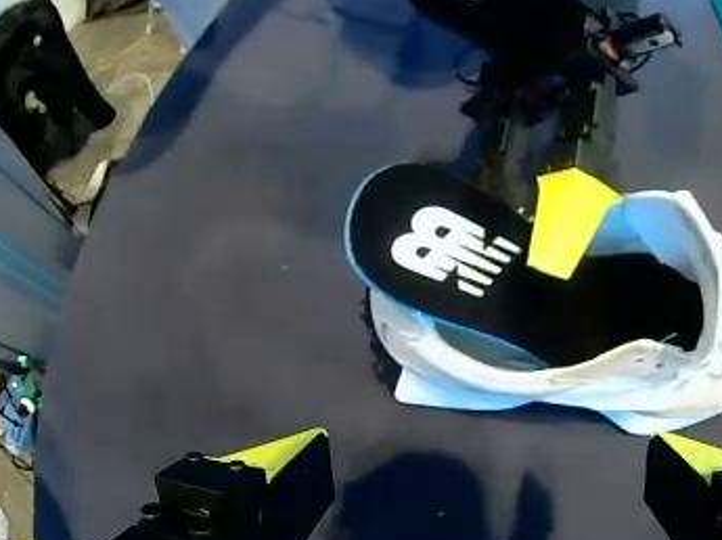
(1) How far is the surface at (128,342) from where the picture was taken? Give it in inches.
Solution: 12.6 inches
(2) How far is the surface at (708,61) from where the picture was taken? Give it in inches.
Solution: 13.4 inches
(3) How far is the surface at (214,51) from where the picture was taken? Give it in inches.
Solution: 17.4 inches
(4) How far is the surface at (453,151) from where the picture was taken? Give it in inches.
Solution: 13.1 inches
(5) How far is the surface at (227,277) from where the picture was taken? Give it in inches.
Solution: 12.8 inches
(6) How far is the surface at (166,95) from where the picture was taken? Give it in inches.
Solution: 16.8 inches
